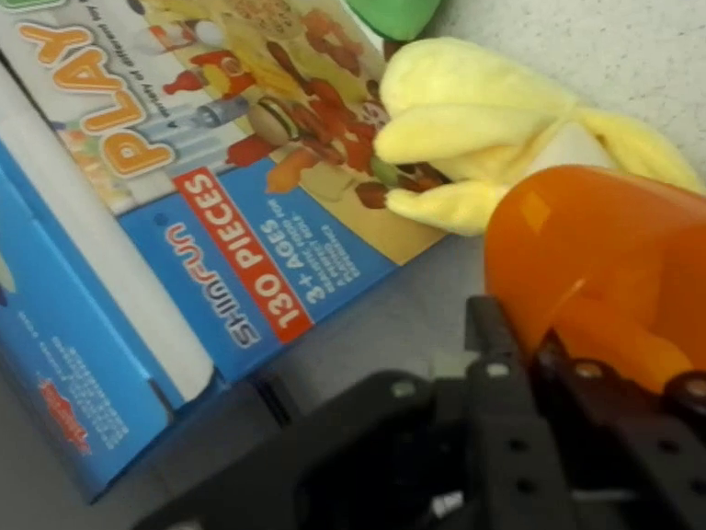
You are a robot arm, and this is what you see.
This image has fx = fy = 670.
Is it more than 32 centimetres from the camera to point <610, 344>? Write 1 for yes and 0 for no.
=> 0
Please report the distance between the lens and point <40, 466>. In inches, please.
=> 17.1 inches
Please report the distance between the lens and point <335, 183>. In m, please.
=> 0.271 metres
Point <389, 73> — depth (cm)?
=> 27.6 centimetres
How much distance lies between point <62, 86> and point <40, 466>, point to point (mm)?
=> 296 millimetres
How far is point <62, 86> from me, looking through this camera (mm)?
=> 227 millimetres
